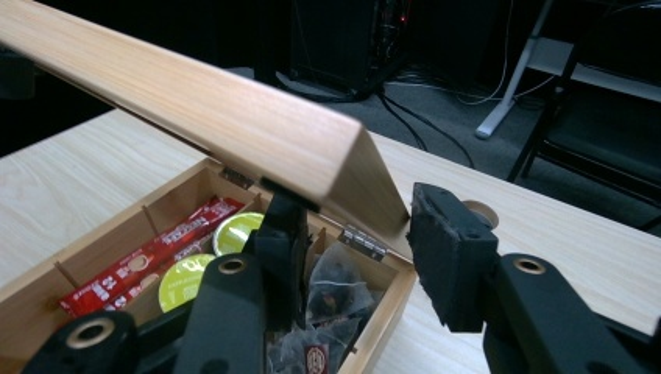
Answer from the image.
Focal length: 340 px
### What's the camera depth reading for the lid near (234,117)? Answer in a sentence.
The depth is 0.06 m.

### Measure the lid near (234,117) to the surface at (443,309), straight line. Tell me briefly.
Straight line: 0.06 m.

### Find the depth of the surface at (443,309). Tell me briefly.
0.08 m from the camera.

### Please report the distance between the lens and the surface at (524,50). Tell me briefly.
Estimated at 1.65 m.

